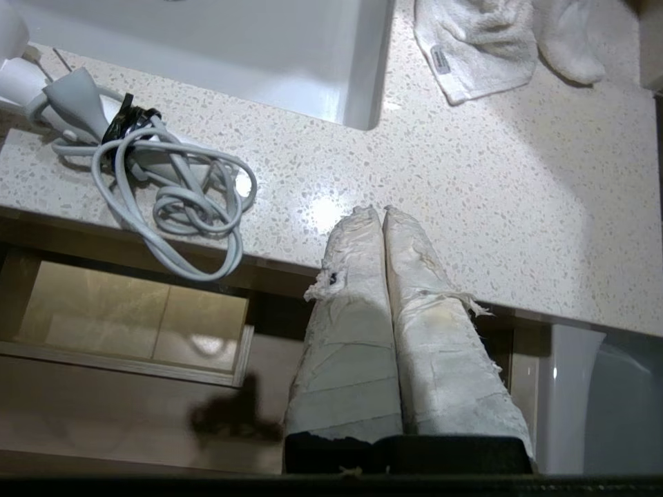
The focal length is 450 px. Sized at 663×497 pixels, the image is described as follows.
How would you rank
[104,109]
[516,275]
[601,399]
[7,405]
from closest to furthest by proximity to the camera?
1. [104,109]
2. [516,275]
3. [7,405]
4. [601,399]

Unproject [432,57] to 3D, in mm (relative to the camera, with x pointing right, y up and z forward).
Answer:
(98, 186, 432)

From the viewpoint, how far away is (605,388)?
1.093 m

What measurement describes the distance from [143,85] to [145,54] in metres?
0.220

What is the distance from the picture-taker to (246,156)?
0.368 meters

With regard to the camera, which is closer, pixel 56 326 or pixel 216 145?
pixel 216 145

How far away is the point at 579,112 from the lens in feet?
1.533

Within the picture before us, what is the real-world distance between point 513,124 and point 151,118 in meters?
0.336

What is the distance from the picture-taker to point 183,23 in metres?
0.563

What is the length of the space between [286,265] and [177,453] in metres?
0.624

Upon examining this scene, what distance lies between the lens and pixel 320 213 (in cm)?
37.2

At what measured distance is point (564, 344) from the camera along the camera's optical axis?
2.134 ft

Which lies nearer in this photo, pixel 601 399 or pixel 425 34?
pixel 425 34

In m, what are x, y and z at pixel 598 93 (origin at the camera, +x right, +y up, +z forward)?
(0.293, 0.170, 0.480)

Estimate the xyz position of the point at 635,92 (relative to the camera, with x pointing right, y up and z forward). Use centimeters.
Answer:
(34.5, 17.7, 49.5)

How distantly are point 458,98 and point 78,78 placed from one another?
318mm

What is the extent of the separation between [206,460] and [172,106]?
69.5cm

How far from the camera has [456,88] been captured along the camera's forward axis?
1.410 ft

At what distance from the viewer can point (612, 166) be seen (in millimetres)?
463

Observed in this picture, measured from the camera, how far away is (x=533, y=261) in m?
0.414

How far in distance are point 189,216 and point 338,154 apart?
140 millimetres

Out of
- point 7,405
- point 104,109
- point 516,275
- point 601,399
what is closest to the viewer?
point 104,109

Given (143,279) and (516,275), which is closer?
(516,275)
